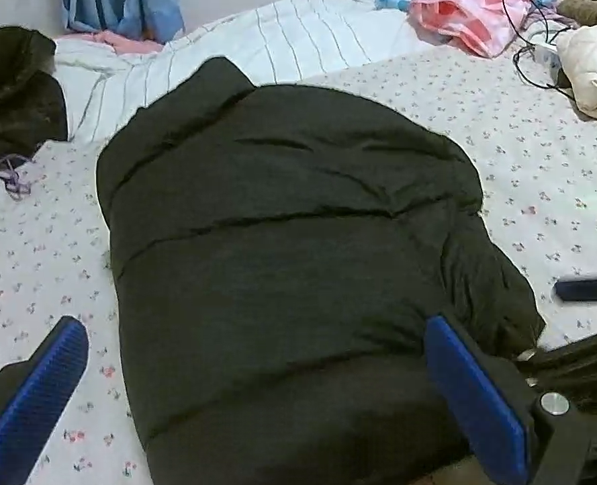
**Could you tell me how far apart point x=25, y=379 and point x=19, y=146 really are?**
30.3 inches

**Compute the depth of point x=548, y=38 in camera coordinates.**
31.3 inches

**How far off is point x=187, y=9 from whoever took this picture?**
42.6 inches

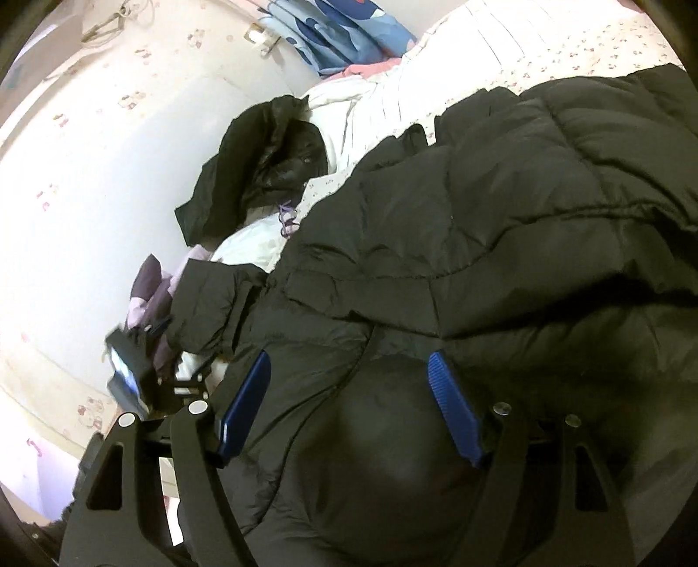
**Could you tell me how far apart point x=201, y=222 and point x=126, y=190 really are?**
16.1 inches

**Compute the depth of point x=126, y=190 in camera coordinates.**
26.8 inches

**How far off is point x=193, y=281 from whoever took this picture?**
17.2 inches

